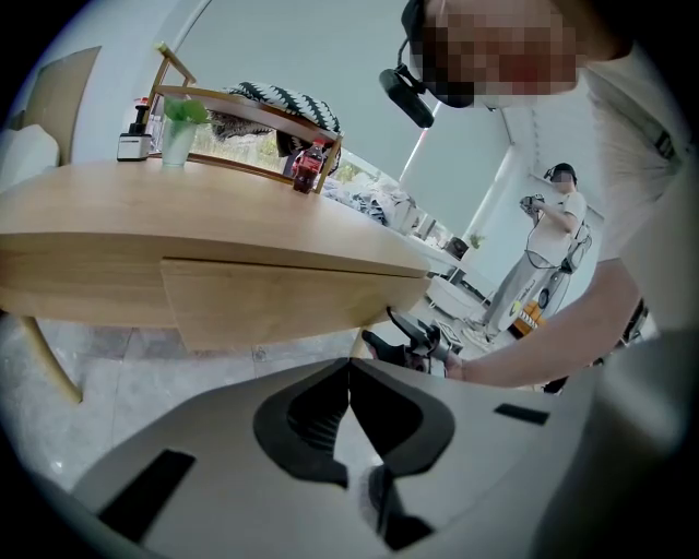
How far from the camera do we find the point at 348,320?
248mm

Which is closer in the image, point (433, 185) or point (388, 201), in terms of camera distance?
point (388, 201)

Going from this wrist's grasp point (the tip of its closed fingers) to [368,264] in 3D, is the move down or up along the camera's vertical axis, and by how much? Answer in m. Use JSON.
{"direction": "up", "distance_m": 0.070}

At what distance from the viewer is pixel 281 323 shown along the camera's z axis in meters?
0.18

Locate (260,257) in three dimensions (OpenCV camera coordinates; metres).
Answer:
(-0.069, -0.017, 0.119)

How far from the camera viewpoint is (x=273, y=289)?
0.467 feet

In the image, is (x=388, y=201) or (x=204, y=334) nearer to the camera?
(x=204, y=334)

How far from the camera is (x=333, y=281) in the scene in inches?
6.87

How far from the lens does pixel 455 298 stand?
1207 mm

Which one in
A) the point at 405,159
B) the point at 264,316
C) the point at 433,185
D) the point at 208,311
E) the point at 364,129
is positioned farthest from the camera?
the point at 433,185

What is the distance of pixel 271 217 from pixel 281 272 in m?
0.08

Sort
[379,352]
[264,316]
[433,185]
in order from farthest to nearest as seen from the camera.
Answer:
[433,185] > [379,352] > [264,316]

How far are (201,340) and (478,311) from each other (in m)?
2.72

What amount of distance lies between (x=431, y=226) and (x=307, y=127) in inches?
72.17

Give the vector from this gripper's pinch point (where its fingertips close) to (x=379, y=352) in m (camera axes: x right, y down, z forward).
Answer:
(0.054, 0.096, 0.208)

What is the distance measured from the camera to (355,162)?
1195 millimetres

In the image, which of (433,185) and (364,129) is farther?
(433,185)

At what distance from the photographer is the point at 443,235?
2136 mm

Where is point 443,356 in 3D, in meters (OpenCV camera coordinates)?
(0.165, 0.135, 0.250)

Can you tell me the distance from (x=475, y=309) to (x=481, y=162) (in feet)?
6.40

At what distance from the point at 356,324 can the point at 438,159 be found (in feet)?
5.72

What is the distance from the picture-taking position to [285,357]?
1.605 ft

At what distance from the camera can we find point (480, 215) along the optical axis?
81.39 inches

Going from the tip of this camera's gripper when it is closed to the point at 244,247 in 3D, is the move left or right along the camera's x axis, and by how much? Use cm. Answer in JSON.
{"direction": "left", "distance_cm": 8.5}

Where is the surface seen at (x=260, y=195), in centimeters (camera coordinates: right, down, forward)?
(-14.9, -14.0, 24.2)

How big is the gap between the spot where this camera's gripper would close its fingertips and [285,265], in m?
0.10

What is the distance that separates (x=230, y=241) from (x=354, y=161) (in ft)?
4.75
